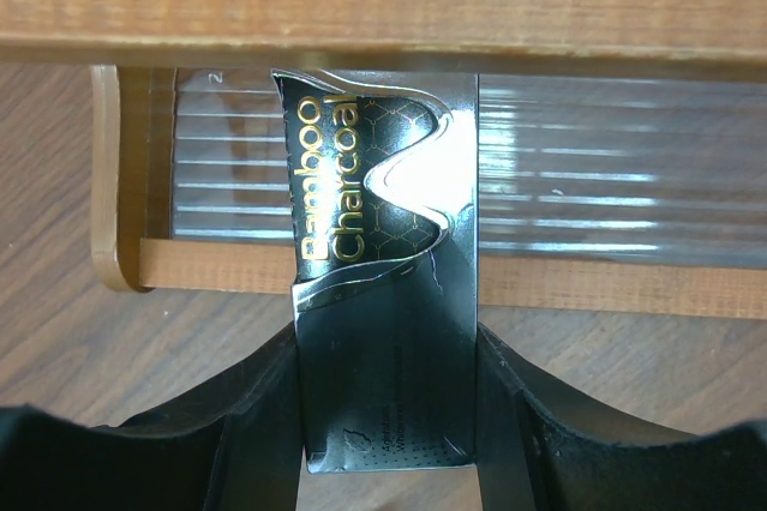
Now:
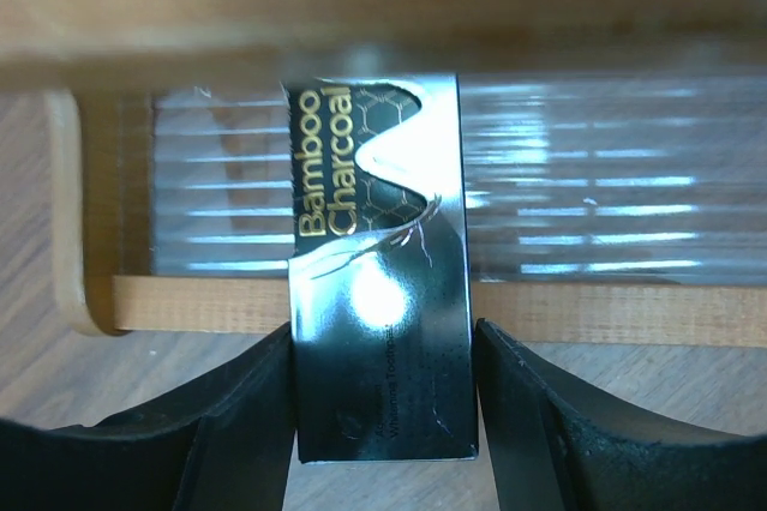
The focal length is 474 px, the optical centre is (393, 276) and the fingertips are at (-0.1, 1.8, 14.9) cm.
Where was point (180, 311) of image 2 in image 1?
[199, 271]
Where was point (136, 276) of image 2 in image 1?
[160, 239]
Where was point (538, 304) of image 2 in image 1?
[511, 274]
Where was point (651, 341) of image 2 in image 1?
[603, 308]
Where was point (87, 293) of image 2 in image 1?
[118, 252]
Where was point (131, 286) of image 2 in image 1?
[156, 247]
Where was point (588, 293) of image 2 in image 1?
[553, 266]
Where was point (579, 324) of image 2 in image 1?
[544, 292]
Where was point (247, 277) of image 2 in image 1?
[261, 243]
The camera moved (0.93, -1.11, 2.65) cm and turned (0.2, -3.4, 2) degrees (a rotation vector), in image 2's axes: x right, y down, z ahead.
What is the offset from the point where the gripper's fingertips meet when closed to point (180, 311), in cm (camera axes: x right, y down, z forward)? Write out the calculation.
Match in image 1: (199, 271)
Lens distortion: small
Without the rotation = (199, 271) rotated by (-0.2, 3.4, -2) degrees = (231, 279)
Disparity in x = 231 − 180 = 51 px
Pixels from centre = 231 − 393 = -162 px
Depth = (focal length × move right − pixels from centre × move ahead) / disparity = (474 × 0.93 − (-162) × 2.65) / 51 = (440.82 − (-429.3)) / 51 = 870.12 / 51 = 17.1 cm
Right of the camera = (x − centre x) × depth / focal length = (180 − 393) × 17.1 / 474 = -7.7 cm
Down from the camera = (y − centre y) × depth / focal length = (311 − 276) × 17.1 / 474 = 1.3 cm
Offset = (right, down, depth) − fingertips = (-7.7, 1.3, 17.1) − (-0.1, 1.8, 14.9) = (-7.6, -0.5, 2.2) cm
Between the fingers? no
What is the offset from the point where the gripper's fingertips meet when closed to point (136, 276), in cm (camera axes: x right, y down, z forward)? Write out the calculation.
Match in image 1: (160, 239)
Lens distortion: small
Without the rotation = (160, 239) rotated by (-0.2, 3.4, -2) degrees = (193, 249)
Disparity in x = 193 − 136 = 57 px
Pixels from centre = 193 − 393 = -200 px
Depth = (focal length × move right − pixels from centre × move ahead) / disparity = (474 × 0.93 − (-200) × 2.65) / 57 = (440.82 − (-530)) / 57 = 970.82 / 57 = 17.0 cm
Right of the camera = (x − centre x) × depth / focal length = (136 − 393) × 17.0 / 474 = -9.2 cm
Down from the camera = (y − centre y) × depth / focal length = (276 − 276) × 17.0 / 474 = 0.0 cm
Offset = (right, down, depth) − fingertips = (-9.2, 0.0, 17.0) − (-0.1, 1.8, 14.9) = (-9.1, -1.8, 2.1) cm
Between the fingers? no
